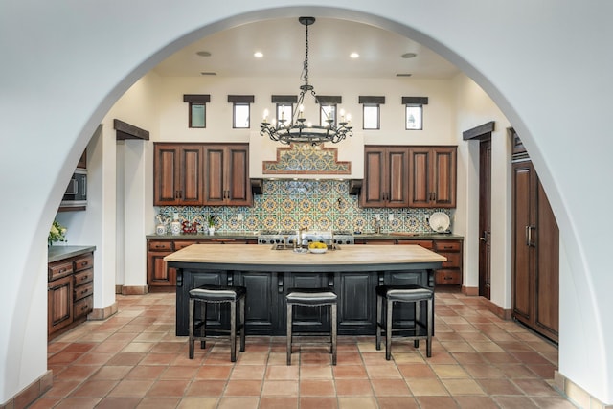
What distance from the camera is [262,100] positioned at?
7.39 metres

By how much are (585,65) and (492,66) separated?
646 mm

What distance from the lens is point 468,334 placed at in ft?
15.7

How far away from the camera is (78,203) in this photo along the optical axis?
16.7 ft

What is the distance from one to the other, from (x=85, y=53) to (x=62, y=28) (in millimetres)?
244

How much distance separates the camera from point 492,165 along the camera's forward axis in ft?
19.5

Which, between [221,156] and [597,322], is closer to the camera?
[597,322]

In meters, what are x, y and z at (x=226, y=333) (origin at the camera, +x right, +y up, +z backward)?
(-0.84, -1.35, -4.50)

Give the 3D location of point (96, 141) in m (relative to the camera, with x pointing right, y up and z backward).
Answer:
(-2.61, 0.79, -5.35)

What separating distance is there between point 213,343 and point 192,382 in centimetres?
95

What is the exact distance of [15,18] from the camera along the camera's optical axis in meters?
3.04

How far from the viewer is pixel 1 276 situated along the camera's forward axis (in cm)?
293

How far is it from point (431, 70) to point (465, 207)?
2.27 meters

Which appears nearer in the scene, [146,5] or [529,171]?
[146,5]

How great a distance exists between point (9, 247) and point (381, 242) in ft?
17.0

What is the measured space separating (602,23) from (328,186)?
494cm

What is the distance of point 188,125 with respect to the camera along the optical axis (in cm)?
741

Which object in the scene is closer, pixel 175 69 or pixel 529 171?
pixel 529 171

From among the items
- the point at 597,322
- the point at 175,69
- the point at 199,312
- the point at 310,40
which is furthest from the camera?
the point at 175,69

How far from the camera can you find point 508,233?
549cm

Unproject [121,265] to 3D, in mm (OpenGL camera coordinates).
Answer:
(-2952, -976, -6859)

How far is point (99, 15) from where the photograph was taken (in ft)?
9.96

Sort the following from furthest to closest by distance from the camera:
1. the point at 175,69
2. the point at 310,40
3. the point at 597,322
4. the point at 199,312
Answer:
the point at 175,69
the point at 310,40
the point at 199,312
the point at 597,322
